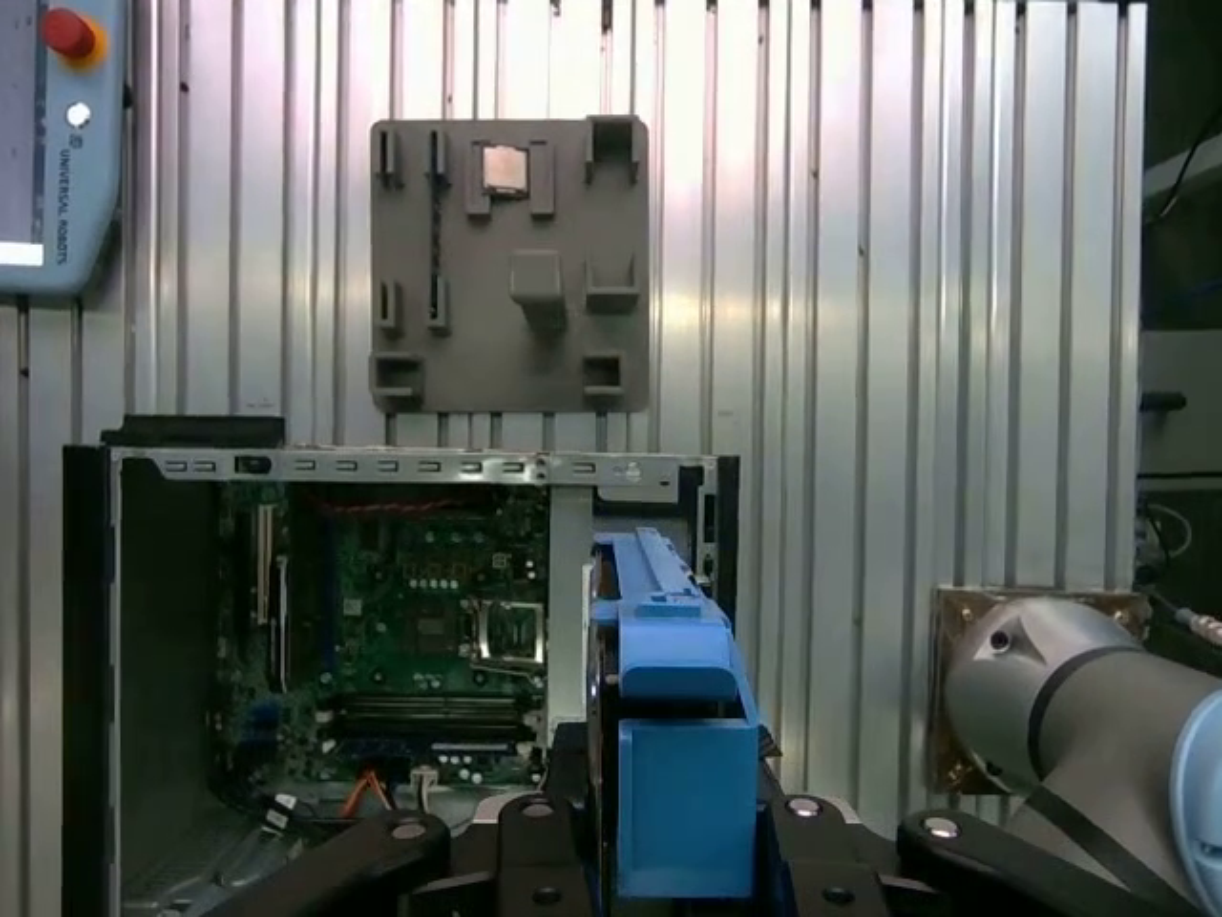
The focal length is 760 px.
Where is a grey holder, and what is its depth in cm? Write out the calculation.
Position in the image: (510, 224)
Edge pixels: (509, 121), (509, 411)
Span in the image = 411 − 121 = 290 px
True span ≈ 21.7 cm
Distance from the camera = focal length × true span / span in the image = 760 × 21.7 / 290 = 56.9 cm
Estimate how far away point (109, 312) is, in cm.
56.9
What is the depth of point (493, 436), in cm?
57.5
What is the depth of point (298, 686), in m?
0.508
